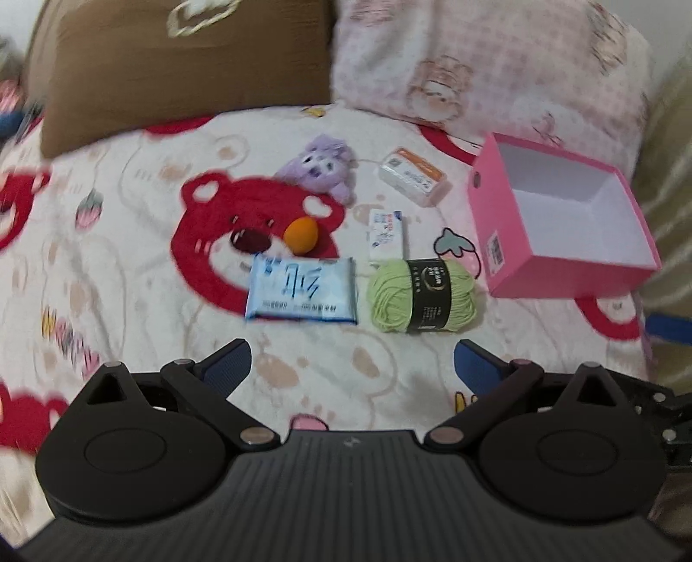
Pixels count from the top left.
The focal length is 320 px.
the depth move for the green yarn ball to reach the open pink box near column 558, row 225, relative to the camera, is farther
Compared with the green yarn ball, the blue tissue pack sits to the left in the photo.
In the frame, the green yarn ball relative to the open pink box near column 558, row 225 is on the left.
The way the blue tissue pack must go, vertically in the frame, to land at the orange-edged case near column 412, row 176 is up.
